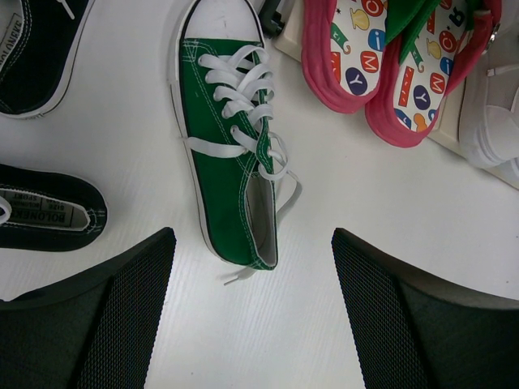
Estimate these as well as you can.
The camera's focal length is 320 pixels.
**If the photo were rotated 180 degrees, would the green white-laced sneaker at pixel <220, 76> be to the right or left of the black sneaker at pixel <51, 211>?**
Left

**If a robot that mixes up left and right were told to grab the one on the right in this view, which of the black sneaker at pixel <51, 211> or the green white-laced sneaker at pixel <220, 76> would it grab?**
The black sneaker

